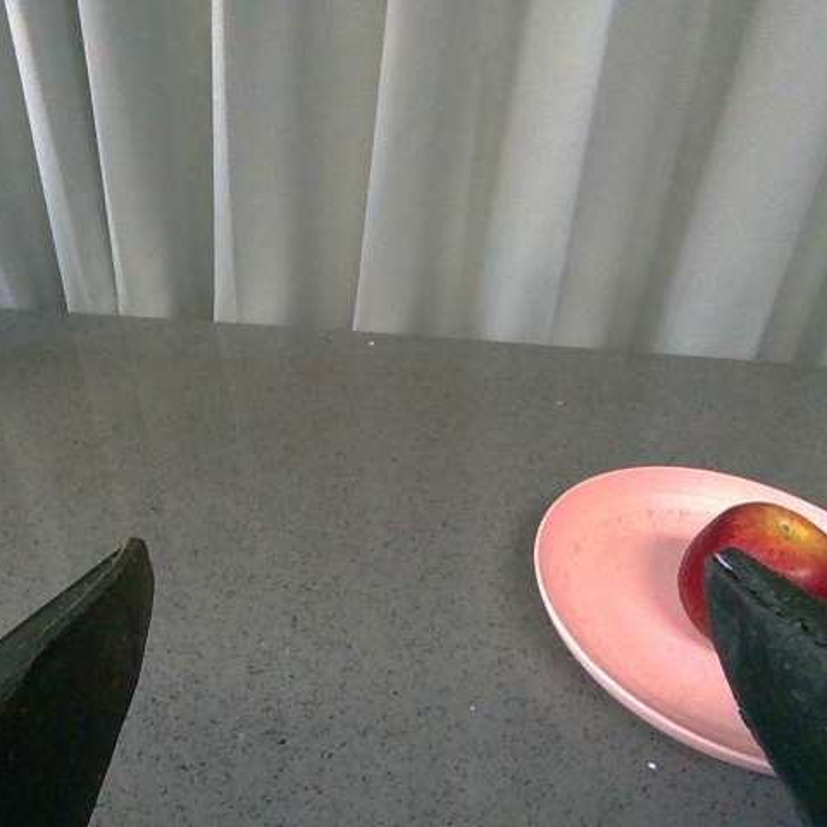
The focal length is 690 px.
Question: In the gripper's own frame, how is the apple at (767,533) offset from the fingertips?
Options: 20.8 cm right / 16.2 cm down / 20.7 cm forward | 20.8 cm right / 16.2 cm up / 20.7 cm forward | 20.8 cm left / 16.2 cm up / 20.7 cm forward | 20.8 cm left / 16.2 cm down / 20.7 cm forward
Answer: 20.8 cm right / 16.2 cm down / 20.7 cm forward

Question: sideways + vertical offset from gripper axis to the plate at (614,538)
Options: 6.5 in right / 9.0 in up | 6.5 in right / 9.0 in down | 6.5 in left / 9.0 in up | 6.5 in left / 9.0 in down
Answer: 6.5 in right / 9.0 in down

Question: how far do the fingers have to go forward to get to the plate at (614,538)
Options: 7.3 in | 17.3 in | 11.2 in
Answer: 11.2 in

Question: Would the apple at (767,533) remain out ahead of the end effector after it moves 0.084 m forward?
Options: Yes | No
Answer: Yes

